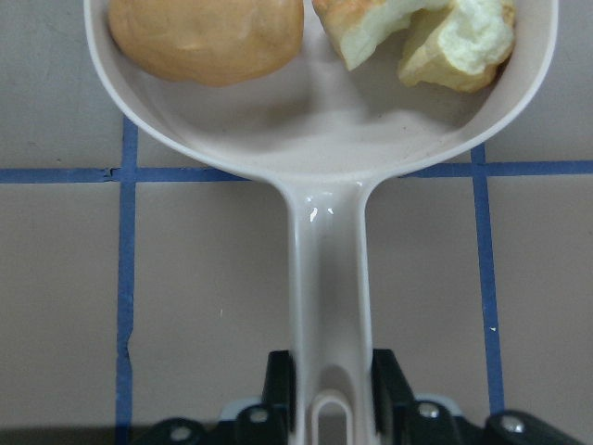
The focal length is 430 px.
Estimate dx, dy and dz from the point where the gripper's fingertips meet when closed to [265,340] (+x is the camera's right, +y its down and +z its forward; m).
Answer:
(-0.034, 0.023, 0.134)

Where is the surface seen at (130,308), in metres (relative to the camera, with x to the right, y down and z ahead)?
(-0.115, 0.059, 0.294)

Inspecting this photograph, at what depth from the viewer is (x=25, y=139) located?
309 millimetres

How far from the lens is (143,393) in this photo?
0.286 metres

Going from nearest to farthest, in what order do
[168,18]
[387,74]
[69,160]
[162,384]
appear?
[168,18], [387,74], [162,384], [69,160]

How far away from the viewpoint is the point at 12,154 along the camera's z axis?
30.7 centimetres

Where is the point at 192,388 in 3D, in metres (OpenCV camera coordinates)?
(-0.071, 0.111, 0.288)

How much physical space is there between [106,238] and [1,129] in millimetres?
113

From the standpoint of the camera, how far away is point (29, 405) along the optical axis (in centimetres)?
28.2

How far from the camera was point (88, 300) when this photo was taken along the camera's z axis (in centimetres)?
29.4

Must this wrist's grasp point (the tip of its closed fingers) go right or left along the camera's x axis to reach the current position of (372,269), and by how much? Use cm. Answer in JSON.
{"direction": "right", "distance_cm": 4.0}

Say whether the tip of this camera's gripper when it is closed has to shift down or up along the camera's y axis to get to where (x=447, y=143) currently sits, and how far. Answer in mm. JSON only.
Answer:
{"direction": "up", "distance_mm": 101}

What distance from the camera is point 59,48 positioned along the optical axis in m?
0.321

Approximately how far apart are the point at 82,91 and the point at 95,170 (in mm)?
61

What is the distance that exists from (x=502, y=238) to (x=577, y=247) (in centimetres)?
5.6

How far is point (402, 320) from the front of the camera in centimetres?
30.0

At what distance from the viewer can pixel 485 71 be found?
0.235 metres

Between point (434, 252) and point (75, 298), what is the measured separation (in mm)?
251

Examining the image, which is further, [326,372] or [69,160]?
[69,160]

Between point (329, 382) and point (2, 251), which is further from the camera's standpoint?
point (2, 251)

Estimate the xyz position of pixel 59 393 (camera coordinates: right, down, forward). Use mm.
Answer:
(-158, 113, 284)

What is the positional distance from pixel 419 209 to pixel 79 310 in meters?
0.247

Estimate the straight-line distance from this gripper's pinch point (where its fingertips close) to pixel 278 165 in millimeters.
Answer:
113

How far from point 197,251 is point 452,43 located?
0.206m

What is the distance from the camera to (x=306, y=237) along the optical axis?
0.169 metres

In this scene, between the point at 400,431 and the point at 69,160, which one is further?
the point at 69,160

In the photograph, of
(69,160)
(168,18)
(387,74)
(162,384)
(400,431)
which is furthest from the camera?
(69,160)
